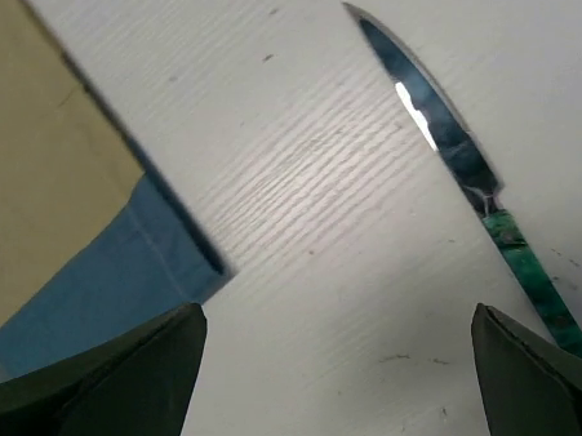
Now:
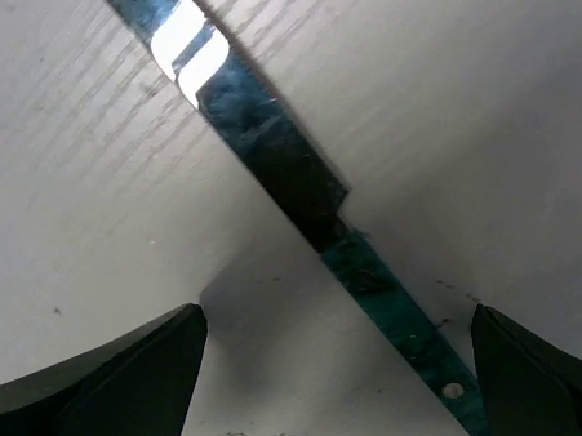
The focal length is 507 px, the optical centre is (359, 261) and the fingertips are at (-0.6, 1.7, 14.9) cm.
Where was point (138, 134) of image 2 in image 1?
[388, 148]
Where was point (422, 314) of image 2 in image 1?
[541, 267]
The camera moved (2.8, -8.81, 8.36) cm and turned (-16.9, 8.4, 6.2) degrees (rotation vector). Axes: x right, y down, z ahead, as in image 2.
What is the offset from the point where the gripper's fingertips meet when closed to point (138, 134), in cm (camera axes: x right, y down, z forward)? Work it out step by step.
Same point in image 1: (388, 148)
Lens distortion: small
With the camera's turn undone = (388, 148) rotated by (16.9, -8.4, -6.2) degrees = (289, -25)
Disparity in y = -25 - 134 = -159 px
Pixels from centre = -25 - 261 = -286 px
Depth = (focal length * move down - pixels from centre * move ahead) / disparity = (507 * (-8.81) - (-286) * 8.36) / (-159) = (-4466.67 - (-2390.96)) / (-159) = -2075.71 / (-159) = 13.1 cm
Right of the camera = (x - centre x) * depth / focal length = (138 - 359) * 13.1 / 507 = -5.7 cm
Down from the camera = (y - centre y) * depth / focal length = (134 - 261) * 13.1 / 507 = -3.3 cm
Offset = (right, down, depth) - fingertips = (-5.7, -3.3, 13.1) - (-0.6, 1.7, 14.9) = (-5.1, -5.0, -1.8) cm
Would closing now pinch that exact spot? no
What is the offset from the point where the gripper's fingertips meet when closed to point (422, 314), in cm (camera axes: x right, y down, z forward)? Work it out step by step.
Same point in image 1: (541, 267)
Lens distortion: small
With the camera's turn undone = (541, 267) rotated by (16.9, -8.4, -6.2) degrees = (458, 100)
Disparity in y = 100 - 314 = -214 px
Pixels from centre = 100 - 261 = -161 px
Depth = (focal length * move down - pixels from centre * move ahead) / disparity = (507 * (-8.81) - (-161) * 8.36) / (-214) = (-4466.67 - (-1345.96)) / (-214) = -3120.71 / (-214) = 14.6 cm
Right of the camera = (x - centre x) * depth / focal length = (422 - 359) * 14.6 / 507 = 1.8 cm
Down from the camera = (y - centre y) * depth / focal length = (314 - 261) * 14.6 / 507 = 1.5 cm
Offset = (right, down, depth) - fingertips = (1.8, 1.5, 14.6) - (-0.6, 1.7, 14.9) = (2.4, -0.2, -0.3) cm
Would closing now pinch that exact spot? maybe
